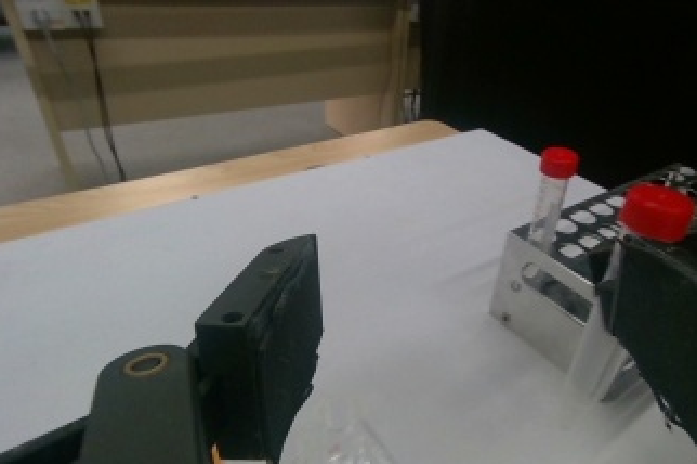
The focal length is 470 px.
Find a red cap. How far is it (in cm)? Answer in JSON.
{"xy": [656, 211], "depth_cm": 14.9}
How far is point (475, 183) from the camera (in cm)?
53.5
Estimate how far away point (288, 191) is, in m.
0.478
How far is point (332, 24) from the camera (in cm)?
161.4
